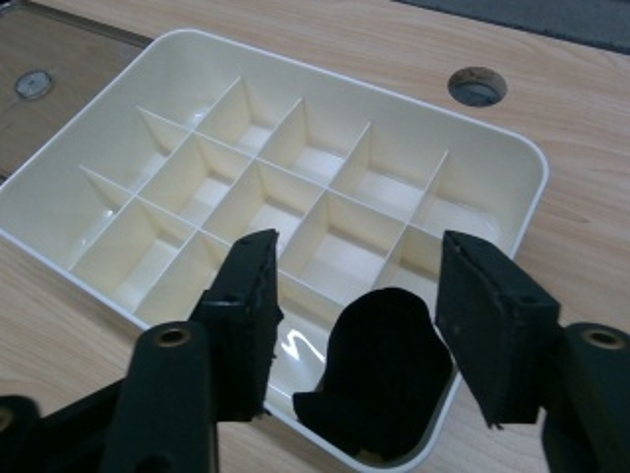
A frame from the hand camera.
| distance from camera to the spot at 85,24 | 48 cm |
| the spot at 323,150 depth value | 35 cm |
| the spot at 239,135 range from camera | 36 cm |
